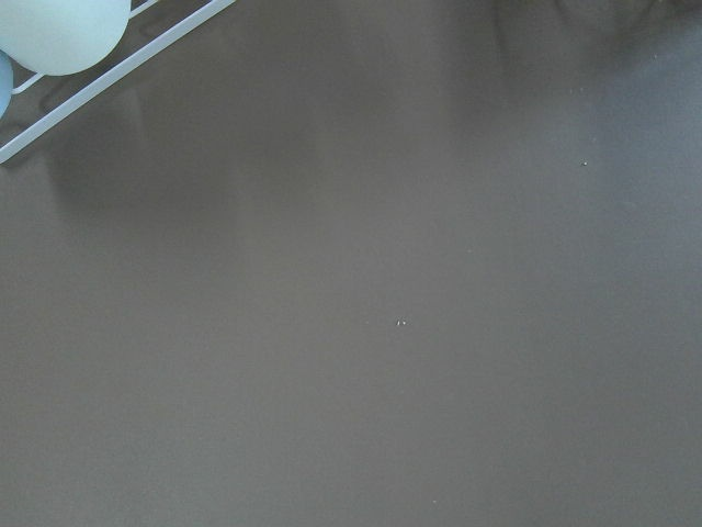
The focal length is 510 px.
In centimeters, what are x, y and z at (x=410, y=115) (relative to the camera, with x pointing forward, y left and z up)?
(35.8, -4.1, 10.5)

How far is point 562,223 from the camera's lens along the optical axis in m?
0.366

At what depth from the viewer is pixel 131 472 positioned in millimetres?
352

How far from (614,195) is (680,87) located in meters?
0.093

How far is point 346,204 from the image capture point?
0.357 meters

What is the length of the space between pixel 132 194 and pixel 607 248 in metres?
0.337

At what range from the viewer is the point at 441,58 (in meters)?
0.358

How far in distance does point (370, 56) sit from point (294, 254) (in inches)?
5.79

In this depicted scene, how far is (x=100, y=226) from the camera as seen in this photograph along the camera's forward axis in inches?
13.67

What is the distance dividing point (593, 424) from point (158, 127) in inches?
14.69

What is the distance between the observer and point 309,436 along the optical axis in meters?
0.359

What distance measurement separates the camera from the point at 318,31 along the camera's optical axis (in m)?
0.352

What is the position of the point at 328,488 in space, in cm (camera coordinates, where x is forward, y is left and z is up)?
(36.1, 1.6, -15.7)

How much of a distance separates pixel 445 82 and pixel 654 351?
0.247 meters

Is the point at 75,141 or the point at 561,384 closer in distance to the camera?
the point at 75,141

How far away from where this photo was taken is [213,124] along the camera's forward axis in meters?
0.350

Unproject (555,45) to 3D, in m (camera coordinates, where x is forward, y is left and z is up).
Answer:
(0.362, -0.145, 0.157)

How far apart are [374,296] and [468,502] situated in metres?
0.163

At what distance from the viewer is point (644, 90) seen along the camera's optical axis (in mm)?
367

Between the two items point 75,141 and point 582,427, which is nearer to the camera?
point 75,141
